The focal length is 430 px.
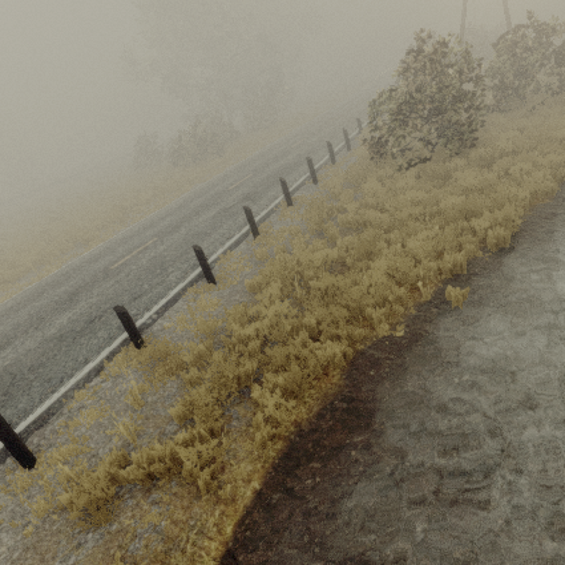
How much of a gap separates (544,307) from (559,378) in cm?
156

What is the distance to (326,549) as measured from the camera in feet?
13.2

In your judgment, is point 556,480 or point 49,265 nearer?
point 556,480

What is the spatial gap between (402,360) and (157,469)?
3.53 metres

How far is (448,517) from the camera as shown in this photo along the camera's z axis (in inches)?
155

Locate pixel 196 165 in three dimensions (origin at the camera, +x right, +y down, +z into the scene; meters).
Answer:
(-5.94, -8.14, 30.27)

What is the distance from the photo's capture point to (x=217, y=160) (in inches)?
1131

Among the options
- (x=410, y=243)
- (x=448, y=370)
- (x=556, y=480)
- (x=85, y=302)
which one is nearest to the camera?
(x=556, y=480)

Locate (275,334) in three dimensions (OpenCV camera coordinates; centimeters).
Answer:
(-9, 88, 716)

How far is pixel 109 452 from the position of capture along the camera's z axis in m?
5.94

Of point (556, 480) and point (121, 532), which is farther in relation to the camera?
point (121, 532)

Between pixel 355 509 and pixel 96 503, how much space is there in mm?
3130

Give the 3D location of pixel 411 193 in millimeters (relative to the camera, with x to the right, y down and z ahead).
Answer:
(3250, -2222, 10528)

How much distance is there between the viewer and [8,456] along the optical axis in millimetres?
6513

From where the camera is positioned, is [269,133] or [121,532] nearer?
[121,532]

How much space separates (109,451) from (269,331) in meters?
3.06

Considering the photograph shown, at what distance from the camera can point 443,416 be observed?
4989mm

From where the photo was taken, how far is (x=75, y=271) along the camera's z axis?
14.3 metres

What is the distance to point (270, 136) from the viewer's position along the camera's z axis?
34.2m

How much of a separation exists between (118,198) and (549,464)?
26.9m

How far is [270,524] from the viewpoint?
14.5 ft

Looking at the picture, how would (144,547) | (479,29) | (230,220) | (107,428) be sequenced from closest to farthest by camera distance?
(144,547) < (107,428) < (230,220) < (479,29)
